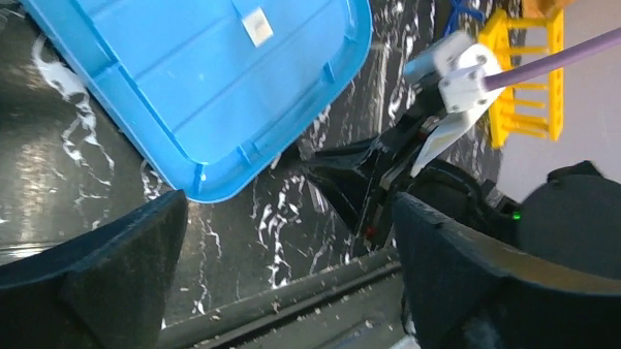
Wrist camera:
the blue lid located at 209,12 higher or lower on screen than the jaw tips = Higher
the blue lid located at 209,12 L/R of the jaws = Left
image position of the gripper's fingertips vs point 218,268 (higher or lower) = Higher
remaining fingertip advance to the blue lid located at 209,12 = 15.4 centimeters
